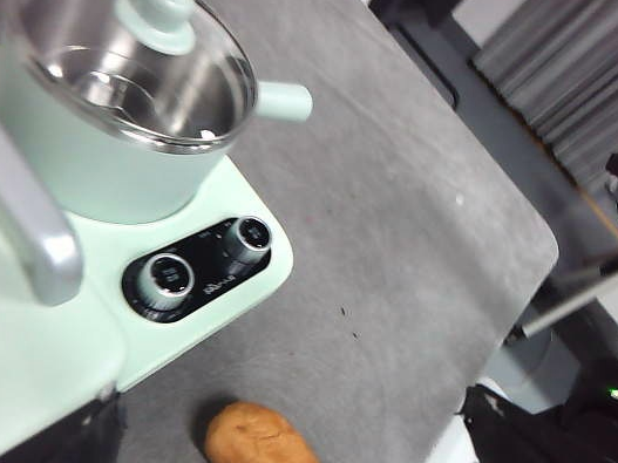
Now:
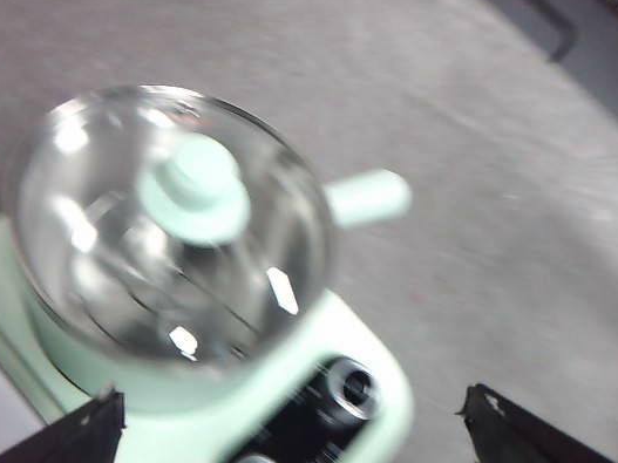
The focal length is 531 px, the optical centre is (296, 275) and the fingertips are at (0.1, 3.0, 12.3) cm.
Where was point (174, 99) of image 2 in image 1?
out of view
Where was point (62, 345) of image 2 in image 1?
[25, 108]
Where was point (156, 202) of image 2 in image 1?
[126, 13]
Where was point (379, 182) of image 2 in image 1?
[291, 91]
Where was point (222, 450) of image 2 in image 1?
[137, 253]
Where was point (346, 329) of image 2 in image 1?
[250, 203]
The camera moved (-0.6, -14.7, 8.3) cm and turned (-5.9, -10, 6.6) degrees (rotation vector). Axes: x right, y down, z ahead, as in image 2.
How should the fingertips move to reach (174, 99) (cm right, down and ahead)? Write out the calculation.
Same point in image 1: out of view, so can't triangulate
Estimated depth ~ 29.6 cm
Right of the camera = (x - centre x) * depth / focal length = (174 - 296) * 29.6 / 531 = -6.8 cm
Down from the camera = (y - centre y) * depth / focal length = (99 - 275) * 29.6 / 531 = -9.8 cm
Offset = (right, down, depth) - fingertips = (-6.8, -9.8, 29.6) - (0.1, 3.0, 12.3) = (-6.9, -12.8, 17.3) cm
Would the fingertips close on that exact spot? no
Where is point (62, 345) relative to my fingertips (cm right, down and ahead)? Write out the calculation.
Same point in image 1: (25, 108)
Lens distortion: small
Corrected for the turn = (25, 108) rotated by (5.9, 10, -6.6) degrees = (107, 87)
Shift in y = 87 - 345 = -258 px
Pixels from centre = 87 - 275 = -188 px
Depth = (focal length * move down - pixels from centre * move ahead) / shift = (531 * (-14.7) - (-188) * 8.3) / (-258) = (-7805.7 - (-1560.4)) / (-258) = -6245.3 / (-258) = 24.2 cm
Right of the camera = (x - centre x) * depth / focal length = (62 - 296) * 24.2 / 531 = -10.7 cm
Down from the camera = (y - centre y) * depth / focal length = (345 - 275) * 24.2 / 531 = 3.2 cm
Offset = (right, down, depth) - fingertips = (-10.7, 3.2, 24.2) - (0.1, 3.0, 12.3) = (-10.8, 0.2, 11.9) cm
Would the fingertips close on that exact spot? no
